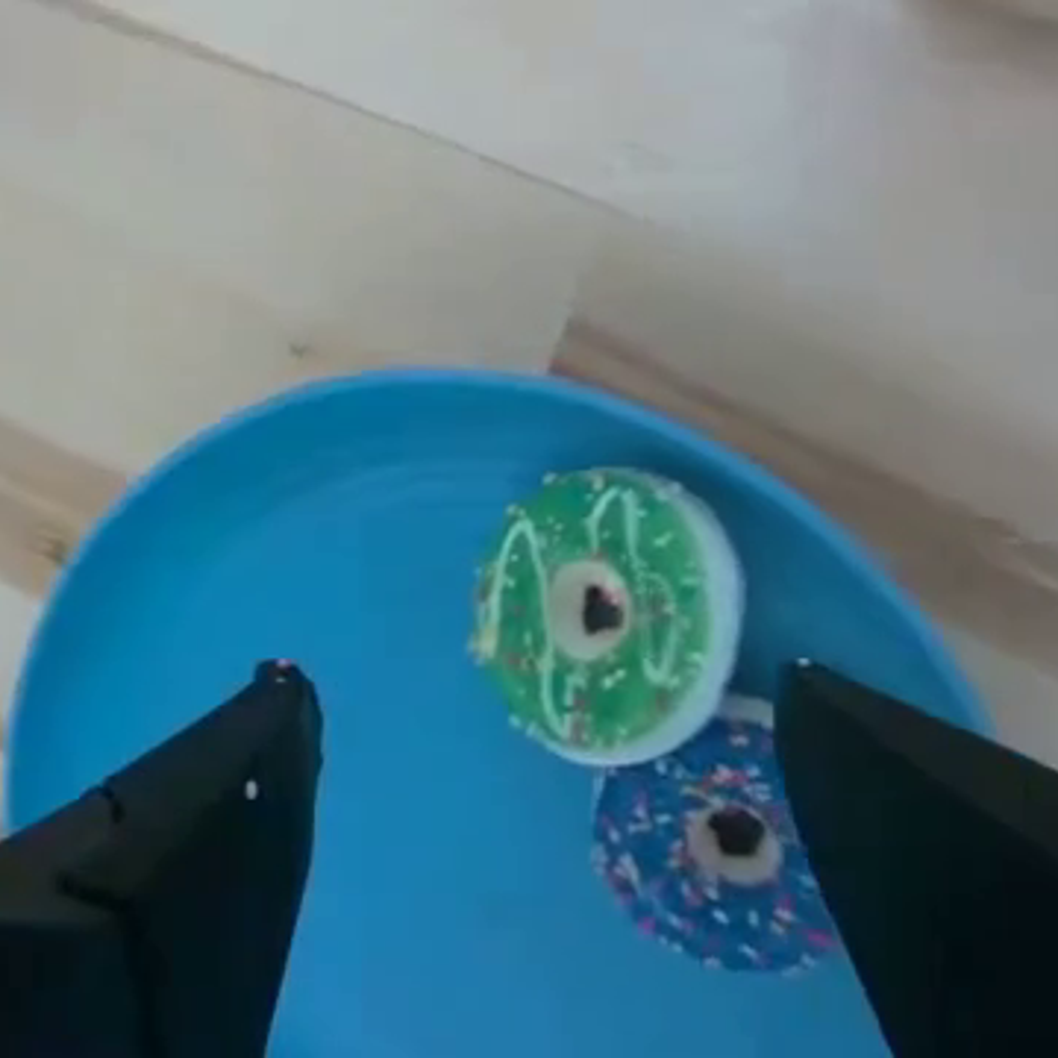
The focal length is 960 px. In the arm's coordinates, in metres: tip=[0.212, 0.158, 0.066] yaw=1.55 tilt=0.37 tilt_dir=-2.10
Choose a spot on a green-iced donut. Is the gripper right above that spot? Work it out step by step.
Green-iced donut: pixel (603, 612)
Spot straight below the gripper: (629, 590)
Offset right in the picture ≈ -0.005 m
Offset up in the picture ≈ -0.004 m
Picture right, in the arm's axes = (cos(yaw), sin(yaw)) = (cos(1.55), sin(1.55)) = (0.021, 1.000)
Picture up, in the arm's axes = (-sin(yaw), cos(yaw)) = (-1.000, 0.021)
Move = offset right * picture right + offset up * picture up = -0.005 * (0.021, 1.000) + (-0.004) * (-1.000, 0.021) = (0.004, -0.005) m
Target = tip + move = (0.212, 0.158) + (0.004, -0.005) = (0.216, 0.153) m
Length of the move = sqrt(0.004^2 + (-0.005)^2) = 0.006 m
Lined up (within 0.02 m)? 0.006 < 0.02, so yes
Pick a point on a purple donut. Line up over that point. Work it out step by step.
Purple donut: pixel (721, 839)
Spot straight below the gripper: (629, 590)
Offset right in the picture ≈ 0.017 m
Offset up in the picture ≈ -0.045 m
Picture right, in the arm's axes = (cos(yaw), sin(yaw)) = (cos(1.55), sin(1.55)) = (0.021, 1.000)
Picture up, in the arm's axes = (-sin(yaw), cos(yaw)) = (-1.000, 0.021)
Move = offset right * picture right + offset up * picture up = 0.017 * (0.021, 1.000) + (-0.045) * (-1.000, 0.021) = (0.045, 0.016) m
Target = tip + move = (0.212, 0.158) + (0.045, 0.016) = (0.257, 0.174) m
Length of the move = sqrt(0.045^2 + 0.016^2) = 0.048 m
Lined up to begin with (within 0.02 m)? 0.048 >= 0.02, so no
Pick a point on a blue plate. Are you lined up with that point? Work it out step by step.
Blue plate: pixel (251, 615)
Spot straight below the gripper: (629, 590)
Offset right in the picture ≈ -0.082 m
Offset up in the picture ≈ -0.016 m
Picture right, in the arm's axes = (cos(yaw), sin(yaw)) = (cos(1.55), sin(1.55)) = (0.021, 1.000)
Picture up, in the arm's axes = (-sin(yaw), cos(yaw)) = (-1.000, 0.021)
Move = offset right * picture right + offset up * picture up = -0.082 * (0.021, 1.000) + (-0.016) * (-1.000, 0.021) = (0.014, -0.082) m
Target = tip + move = (0.212, 0.158) + (0.014, -0.082) = (0.226, 0.076) m
Length of the move = sqrt(0.014^2 + (-0.082)^2) = 0.083 m
Lined up (within 0.02 m)? 0.083 >= 0.02, so no
